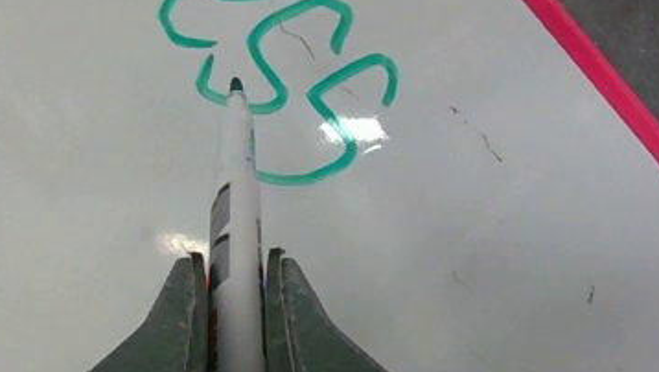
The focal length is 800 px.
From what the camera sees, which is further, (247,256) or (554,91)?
(554,91)

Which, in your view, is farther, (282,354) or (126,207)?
(126,207)

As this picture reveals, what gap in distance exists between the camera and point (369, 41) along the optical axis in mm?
207

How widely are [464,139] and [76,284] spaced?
0.135 meters

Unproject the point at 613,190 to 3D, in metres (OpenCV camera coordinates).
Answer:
(0.071, 0.001, 0.208)

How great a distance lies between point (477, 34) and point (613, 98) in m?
0.037

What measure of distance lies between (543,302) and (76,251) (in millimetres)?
144

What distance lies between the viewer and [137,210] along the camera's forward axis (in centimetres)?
24.2

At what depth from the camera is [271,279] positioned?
0.123 metres

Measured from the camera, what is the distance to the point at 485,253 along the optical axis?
22.1cm

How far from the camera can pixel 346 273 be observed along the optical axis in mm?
233

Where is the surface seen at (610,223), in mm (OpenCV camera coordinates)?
(71, 10, 211)

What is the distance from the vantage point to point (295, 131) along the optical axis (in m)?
0.220

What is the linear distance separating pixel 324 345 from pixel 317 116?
12.6 cm

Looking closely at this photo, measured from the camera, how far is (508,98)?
20.5 centimetres

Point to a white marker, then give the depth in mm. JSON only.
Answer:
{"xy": [234, 199], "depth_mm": 147}

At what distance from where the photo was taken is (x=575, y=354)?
8.88 inches
